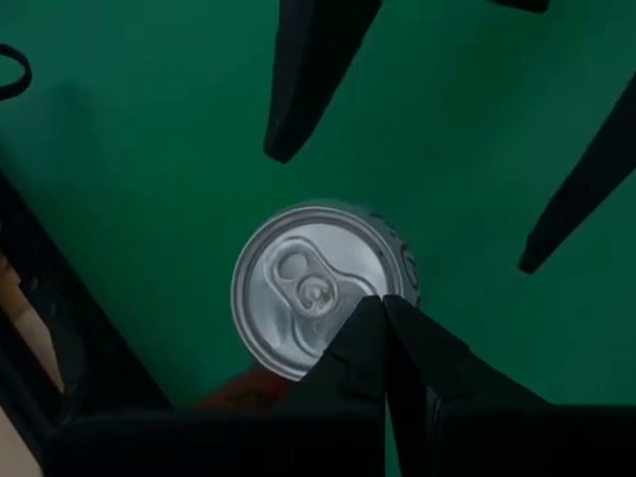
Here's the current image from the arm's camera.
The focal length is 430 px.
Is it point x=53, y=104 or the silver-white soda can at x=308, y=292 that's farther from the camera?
Point x=53, y=104
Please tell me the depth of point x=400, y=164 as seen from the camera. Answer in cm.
25.3 cm
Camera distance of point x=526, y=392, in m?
0.059 m
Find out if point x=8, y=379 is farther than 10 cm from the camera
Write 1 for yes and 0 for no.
1
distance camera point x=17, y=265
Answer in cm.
26.8 cm
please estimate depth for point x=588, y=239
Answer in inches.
9.1 in
